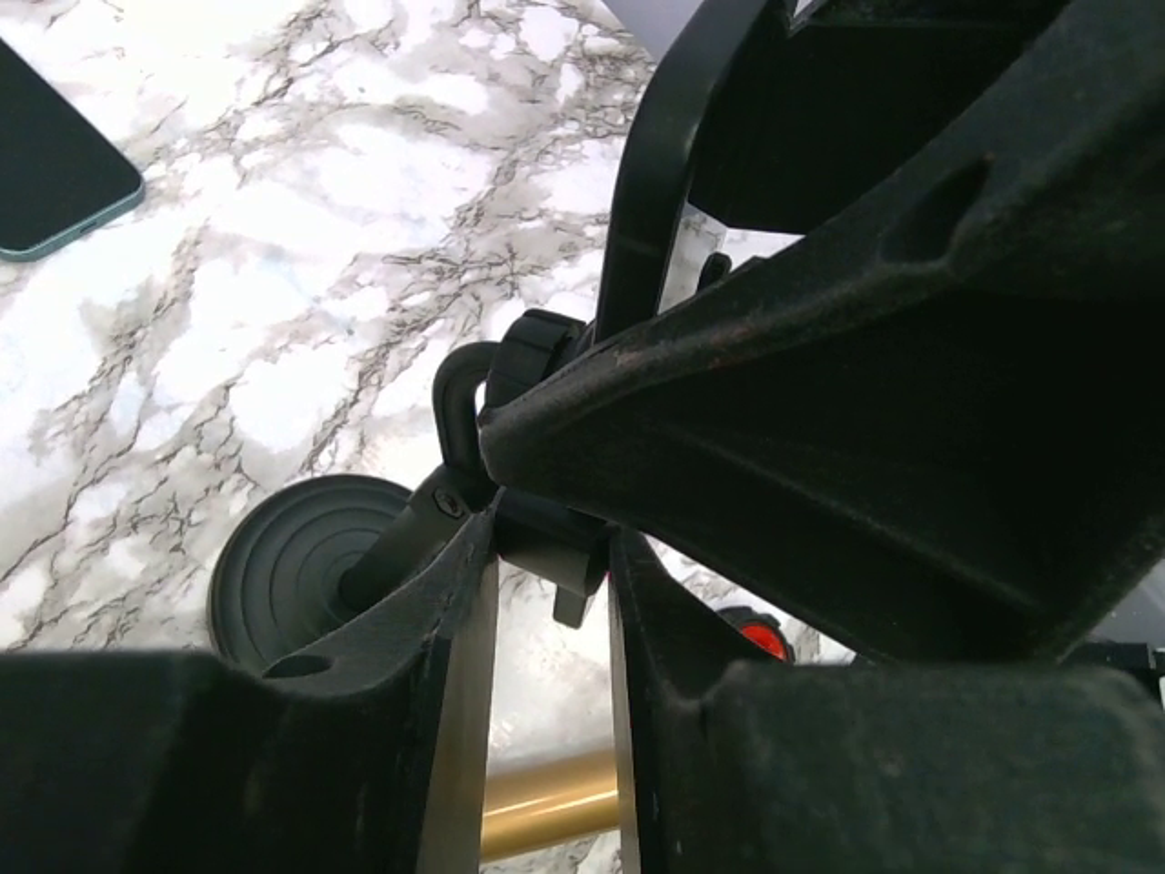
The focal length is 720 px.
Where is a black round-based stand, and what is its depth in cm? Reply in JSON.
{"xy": [284, 559], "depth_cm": 30.1}
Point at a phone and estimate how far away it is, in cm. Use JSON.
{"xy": [66, 182], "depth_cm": 31.6}
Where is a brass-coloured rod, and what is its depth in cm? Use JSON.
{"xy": [556, 802], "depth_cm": 30.2}
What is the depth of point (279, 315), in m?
0.348
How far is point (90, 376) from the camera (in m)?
0.303
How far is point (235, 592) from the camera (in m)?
0.290
